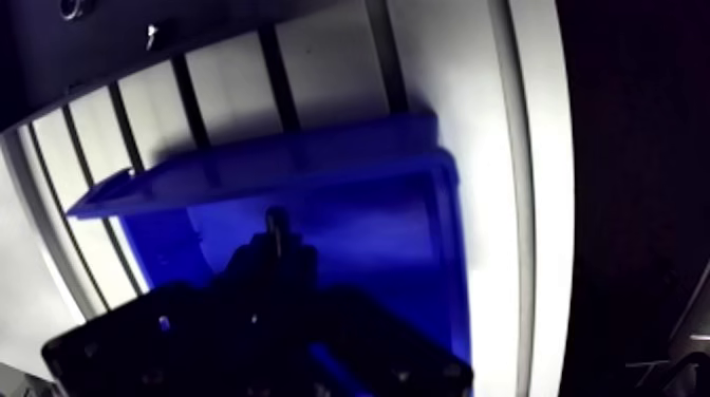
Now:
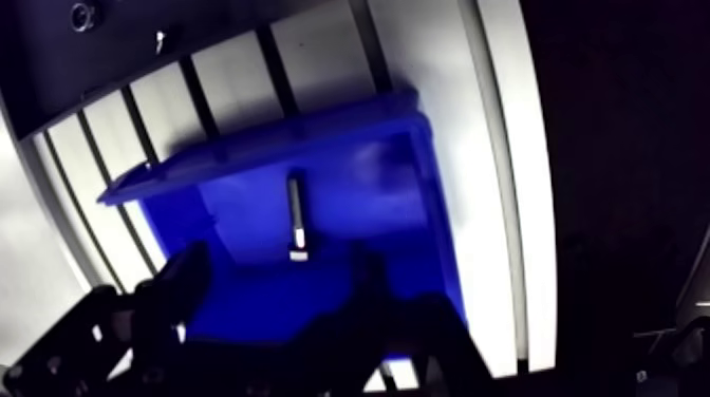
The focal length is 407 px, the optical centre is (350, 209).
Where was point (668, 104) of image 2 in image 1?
[677, 135]
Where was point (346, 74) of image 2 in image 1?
[356, 89]
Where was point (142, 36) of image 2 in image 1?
[133, 28]
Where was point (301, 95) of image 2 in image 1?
[304, 109]
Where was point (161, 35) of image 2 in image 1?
[152, 29]
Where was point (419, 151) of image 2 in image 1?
[442, 196]
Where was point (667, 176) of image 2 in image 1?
[670, 209]
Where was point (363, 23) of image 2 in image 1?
[381, 32]
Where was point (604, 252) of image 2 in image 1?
[602, 281]
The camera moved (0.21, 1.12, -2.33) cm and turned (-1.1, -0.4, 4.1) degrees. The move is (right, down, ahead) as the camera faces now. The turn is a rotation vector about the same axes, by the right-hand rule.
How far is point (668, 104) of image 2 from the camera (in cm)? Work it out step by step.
Same point in image 1: (677, 135)
Lens distortion: too large to triangulate
Depth by eye ≈ 88.8 cm
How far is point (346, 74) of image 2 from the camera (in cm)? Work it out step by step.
Same point in image 1: (356, 89)
Lens distortion: small
With the camera's turn undone = (356, 89) rotated by (1.1, 0.4, -4.1) degrees = (350, 80)
Shift in y = 80 - 74 = 6 px, too small to triangulate
Depth by eye ≈ 19.1 cm
